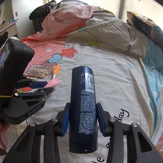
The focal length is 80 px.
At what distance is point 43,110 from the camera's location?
177mm

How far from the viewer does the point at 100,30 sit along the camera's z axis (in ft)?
1.043

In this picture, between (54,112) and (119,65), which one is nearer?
(54,112)

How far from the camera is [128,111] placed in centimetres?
17.2

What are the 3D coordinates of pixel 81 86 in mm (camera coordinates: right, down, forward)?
(0, 7, 110)

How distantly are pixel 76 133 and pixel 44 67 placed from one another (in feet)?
0.864

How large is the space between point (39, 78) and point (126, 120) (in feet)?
0.990

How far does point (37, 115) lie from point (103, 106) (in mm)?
178

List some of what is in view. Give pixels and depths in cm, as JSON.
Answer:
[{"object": "dark blue bottle", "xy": [83, 100], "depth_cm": 9.9}]

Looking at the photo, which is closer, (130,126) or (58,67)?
(130,126)

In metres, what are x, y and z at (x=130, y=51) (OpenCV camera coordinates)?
(0.245, -0.160, 0.316)

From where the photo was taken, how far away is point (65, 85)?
0.225 metres

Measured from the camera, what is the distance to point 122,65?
27.3cm

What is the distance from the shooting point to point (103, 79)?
0.236m

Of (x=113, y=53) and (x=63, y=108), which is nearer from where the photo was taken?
(x=63, y=108)

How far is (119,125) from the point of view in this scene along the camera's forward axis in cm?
6.4

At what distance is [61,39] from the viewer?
413 millimetres

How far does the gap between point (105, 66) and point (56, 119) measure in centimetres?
24.7
